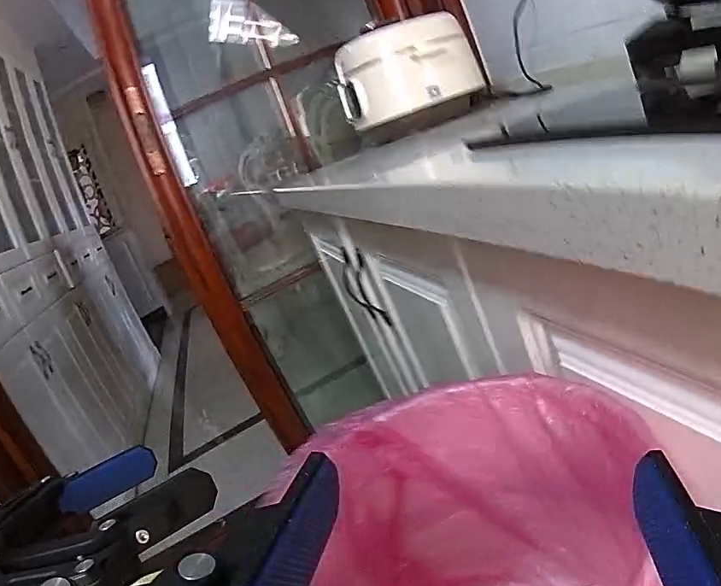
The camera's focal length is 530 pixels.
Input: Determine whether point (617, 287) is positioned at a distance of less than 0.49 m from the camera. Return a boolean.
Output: True
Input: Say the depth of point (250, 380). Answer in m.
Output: Approx. 1.308 m
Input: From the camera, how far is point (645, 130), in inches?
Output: Approx. 9.5 in
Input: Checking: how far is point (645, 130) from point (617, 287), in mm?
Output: Approx. 88 mm
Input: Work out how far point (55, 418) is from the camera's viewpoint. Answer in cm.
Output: Approx. 156.4 cm
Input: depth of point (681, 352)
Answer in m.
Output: Approx. 0.218 m
